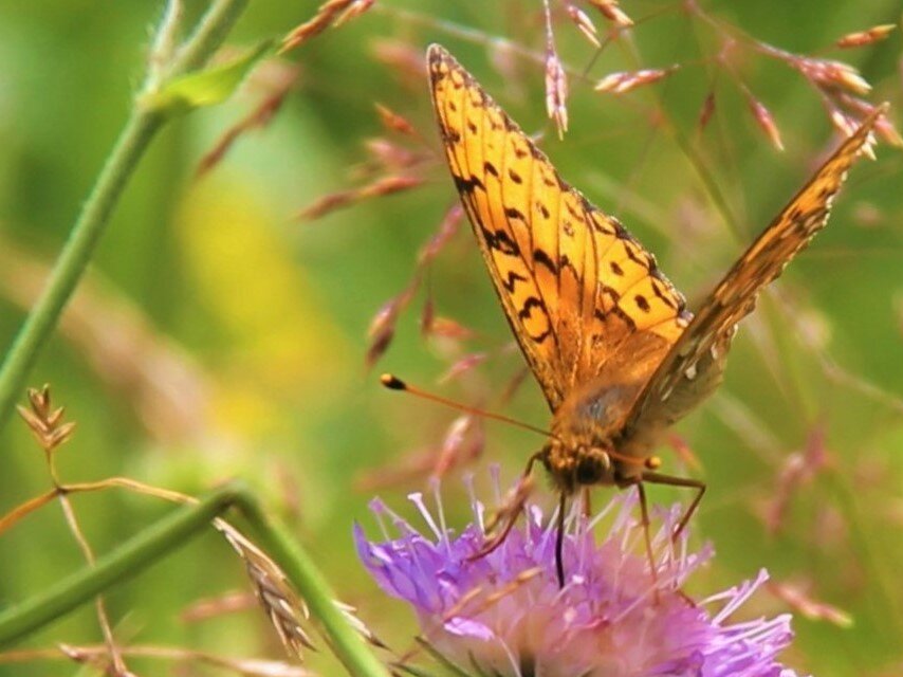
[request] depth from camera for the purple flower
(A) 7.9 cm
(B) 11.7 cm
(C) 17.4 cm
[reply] (C) 17.4 cm
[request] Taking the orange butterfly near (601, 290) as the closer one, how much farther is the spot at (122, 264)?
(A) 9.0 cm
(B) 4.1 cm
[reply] (A) 9.0 cm
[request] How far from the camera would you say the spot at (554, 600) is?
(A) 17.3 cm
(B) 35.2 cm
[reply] (A) 17.3 cm
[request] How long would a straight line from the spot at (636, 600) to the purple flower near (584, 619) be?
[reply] 0.4 cm
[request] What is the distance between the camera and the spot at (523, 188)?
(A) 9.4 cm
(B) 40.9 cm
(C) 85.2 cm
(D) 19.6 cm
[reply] (D) 19.6 cm
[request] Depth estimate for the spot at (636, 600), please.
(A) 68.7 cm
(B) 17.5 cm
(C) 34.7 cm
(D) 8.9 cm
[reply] (B) 17.5 cm
